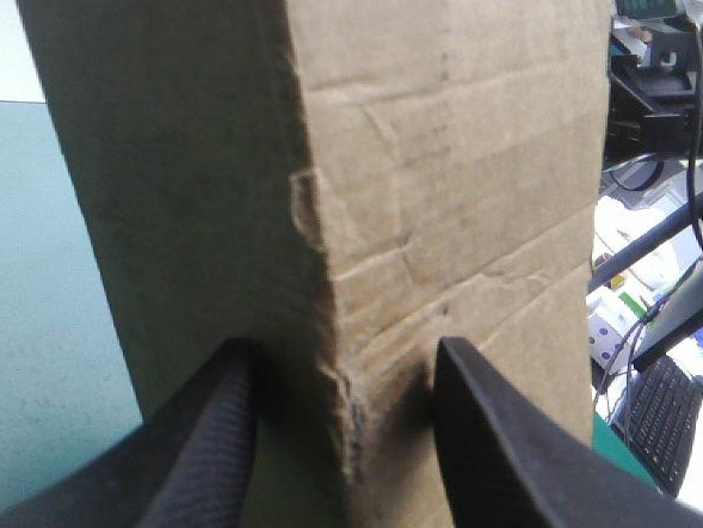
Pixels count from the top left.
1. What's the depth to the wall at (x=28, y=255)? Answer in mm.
480 mm
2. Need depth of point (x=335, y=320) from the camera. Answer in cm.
10.0 cm
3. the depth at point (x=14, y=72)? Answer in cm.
58.2 cm
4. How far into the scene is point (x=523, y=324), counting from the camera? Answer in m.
0.162 m
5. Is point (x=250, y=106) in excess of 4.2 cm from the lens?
Yes
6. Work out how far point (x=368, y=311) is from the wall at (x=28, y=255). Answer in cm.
45.8 cm
